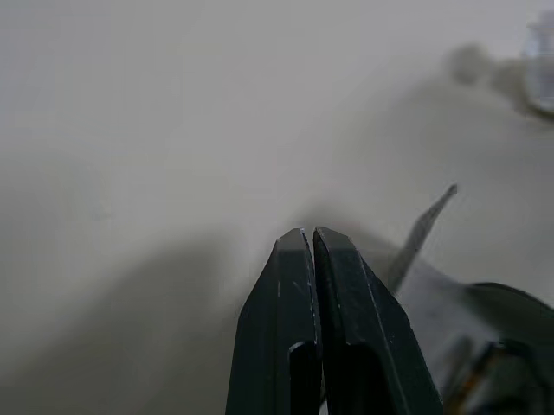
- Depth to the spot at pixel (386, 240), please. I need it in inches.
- 5.7 in
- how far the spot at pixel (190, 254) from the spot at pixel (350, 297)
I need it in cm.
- 7.8 cm
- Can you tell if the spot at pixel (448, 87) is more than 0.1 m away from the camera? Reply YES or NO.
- YES
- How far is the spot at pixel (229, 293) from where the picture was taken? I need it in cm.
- 12.3 cm
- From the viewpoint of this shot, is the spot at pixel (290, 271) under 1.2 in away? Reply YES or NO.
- NO
